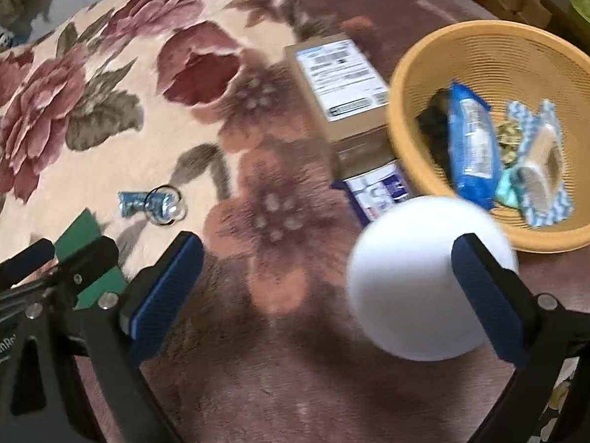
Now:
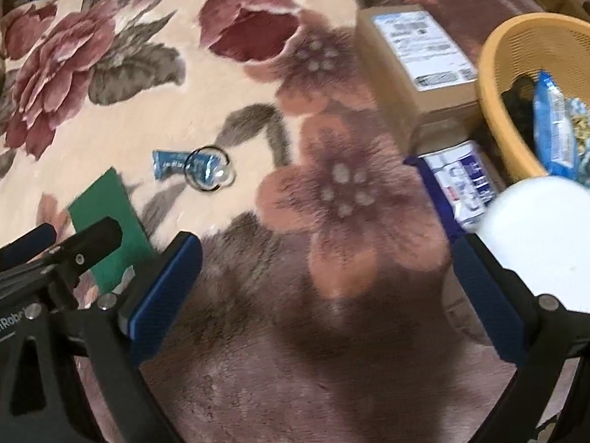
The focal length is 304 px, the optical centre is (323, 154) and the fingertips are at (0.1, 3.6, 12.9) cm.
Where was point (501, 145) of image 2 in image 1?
[405, 166]
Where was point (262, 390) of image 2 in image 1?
[217, 395]
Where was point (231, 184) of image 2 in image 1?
[183, 218]
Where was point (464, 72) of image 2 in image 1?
[378, 97]
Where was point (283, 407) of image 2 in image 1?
[235, 411]
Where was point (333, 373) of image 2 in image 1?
[274, 380]
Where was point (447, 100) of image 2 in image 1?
[359, 126]
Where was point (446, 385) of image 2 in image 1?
[378, 392]
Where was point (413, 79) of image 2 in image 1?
[325, 111]
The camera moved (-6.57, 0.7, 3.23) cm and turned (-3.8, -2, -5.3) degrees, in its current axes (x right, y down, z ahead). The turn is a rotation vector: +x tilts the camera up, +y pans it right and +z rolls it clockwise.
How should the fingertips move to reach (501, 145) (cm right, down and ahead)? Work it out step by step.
Match in image 1: (405, 166)
Lens distortion: too large to triangulate
Depth by eye: about 21.0 cm
Right of the camera: about 14.0 cm
Down from the camera: about -0.7 cm
Offset = (right, down, depth) - fingertips = (14.0, -0.7, 21.0) - (0.1, 3.6, 12.9) = (13.9, -4.3, 8.1) cm
If I closed now, would that point be between the fingertips? no
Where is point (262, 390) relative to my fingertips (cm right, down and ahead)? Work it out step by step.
Match in image 1: (217, 395)
Lens distortion: too large to triangulate
Depth by eye: about 20.7 cm
Right of the camera: about -5.4 cm
Down from the camera: about 21.0 cm
Offset = (right, down, depth) - fingertips = (-5.4, 21.0, 20.7) - (0.1, 3.6, 12.9) = (-5.5, 17.4, 7.8) cm
If I closed now, would that point be between the fingertips? no
